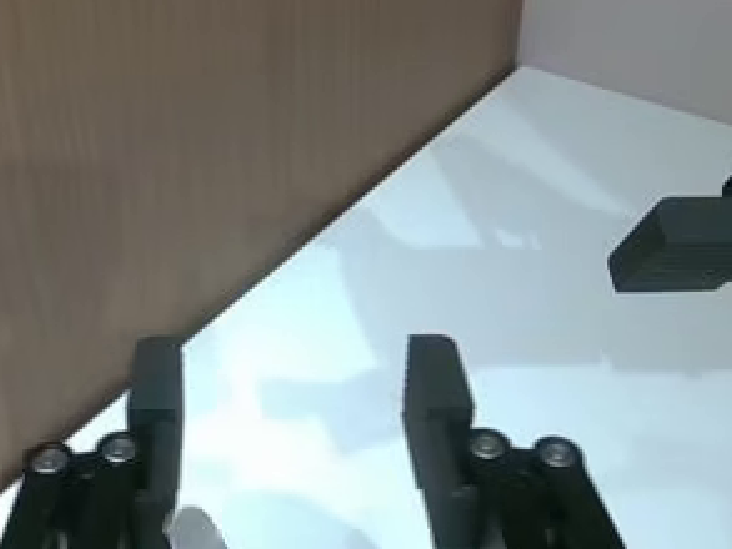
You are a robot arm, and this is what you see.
How far from point <18, 472> is point <268, 532>? Report lengths in centimeters. Number only.
=> 11.6
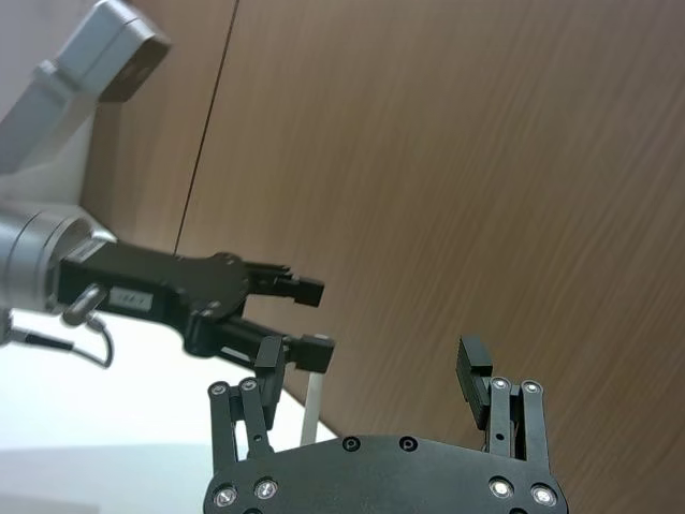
How far from point <370, 450> is point <416, 85>? Report lengths in centimeters. Number only.
=> 38.0
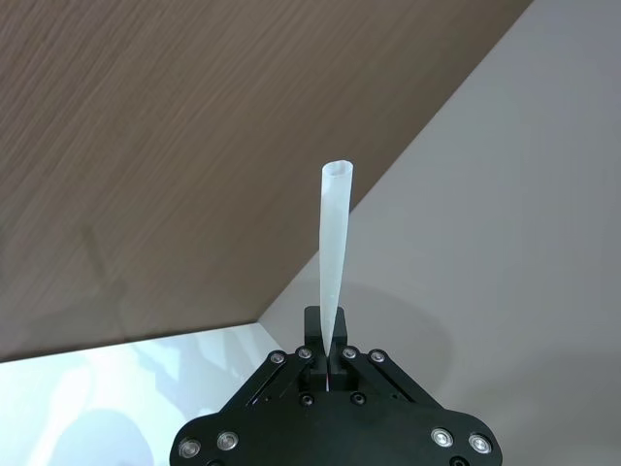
How far from point <289, 77> is point <22, 21>? Report lengths in centimeters. Number only.
=> 21.9
